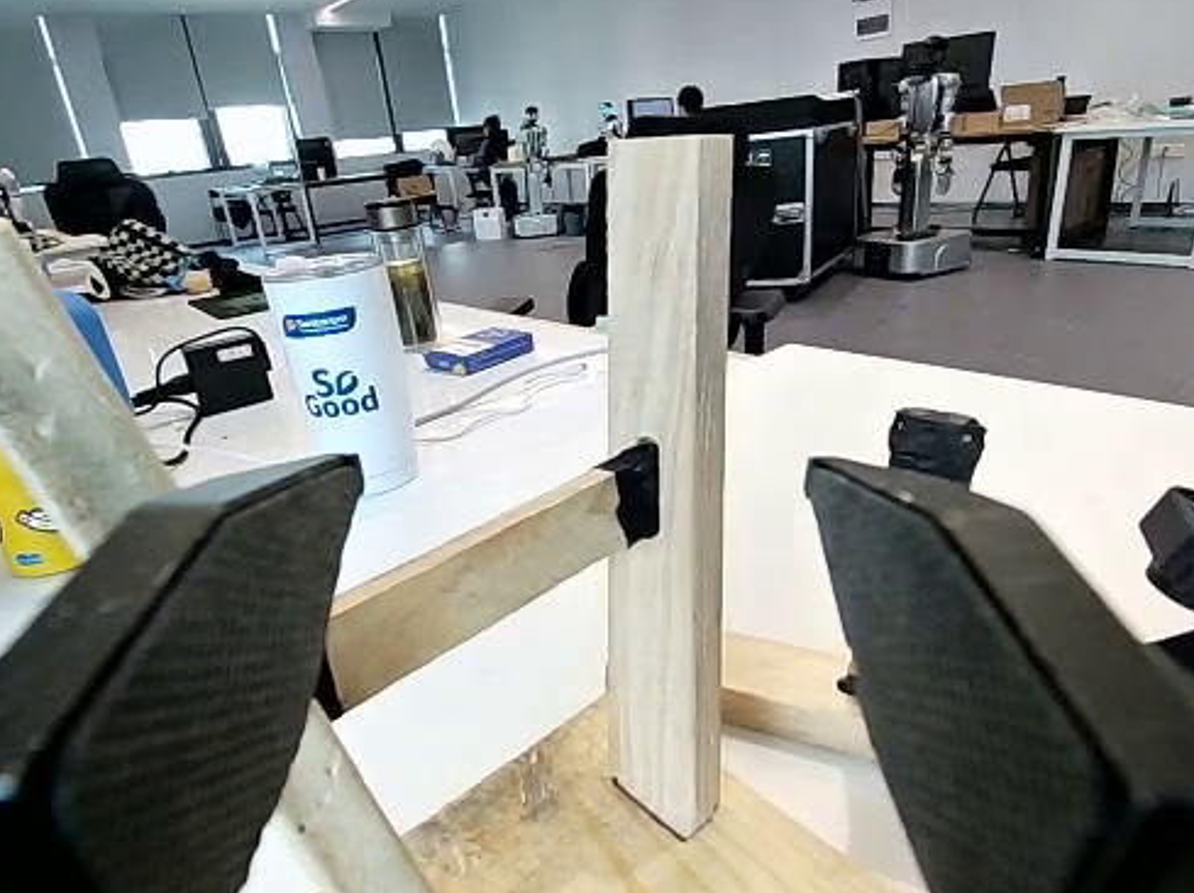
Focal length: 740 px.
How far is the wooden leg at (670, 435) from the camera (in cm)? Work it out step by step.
Real size ≈ 21.6 cm
Endpoints: (670, 140), (670, 828)
Size in the image = 828 - 140 = 688 px
Distance from the camera = focal length · real size / size in the image = 740 · 21.6 / 688 = 23.2 cm
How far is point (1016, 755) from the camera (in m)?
0.056
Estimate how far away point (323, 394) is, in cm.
52.7
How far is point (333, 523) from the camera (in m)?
0.089
